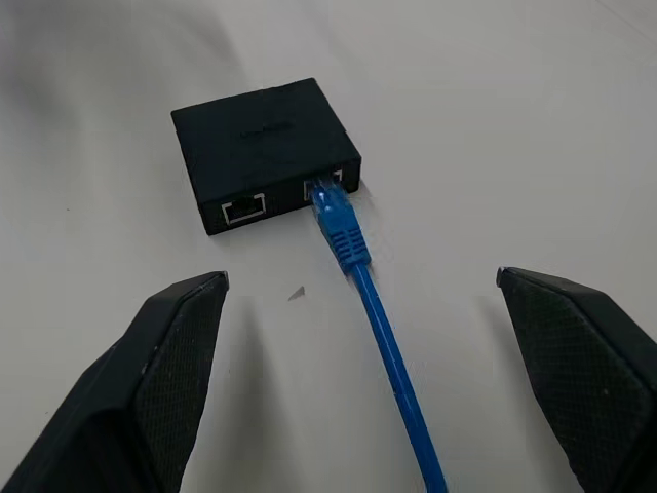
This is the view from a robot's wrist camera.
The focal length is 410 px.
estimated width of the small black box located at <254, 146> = 0.06 m
